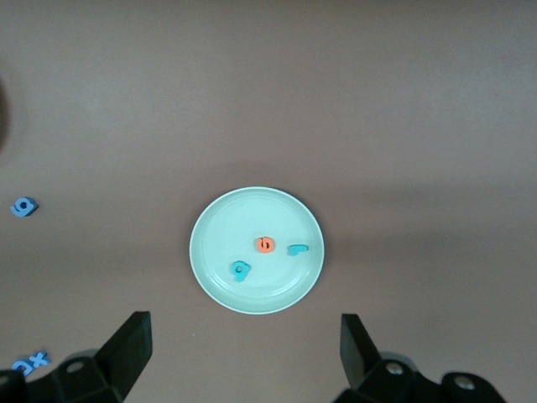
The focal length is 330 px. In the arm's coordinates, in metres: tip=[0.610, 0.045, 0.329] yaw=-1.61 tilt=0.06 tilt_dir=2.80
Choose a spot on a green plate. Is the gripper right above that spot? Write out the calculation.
Green plate: at (218, 227)
Going straight down, the gripper lands at: (264, 205)
Error right in the image ≈ -0.071 m
Error up in the image ≈ -0.034 m
Image right, in the arm's axes = (cos(yaw), sin(yaw)) = (cos(-1.61), sin(-1.61)) = (-0.039, -0.999)
Image up, in the arm's axes = (-sin(yaw), cos(yaw)) = (0.999, -0.039)
Move = error right × image right + error up × image up = -0.071 × (-0.039, -0.999) + (-0.034) × (0.999, -0.039) = (-0.031, 0.072) m
New position = tip + move = (0.610, 0.045) + (-0.031, 0.072) = (0.579, 0.117) m
Distance to move = √((-0.031)² + 0.072²) = 0.078 m
Lined up (within 0.02 m)? 0.078 ≥ 0.02, so no
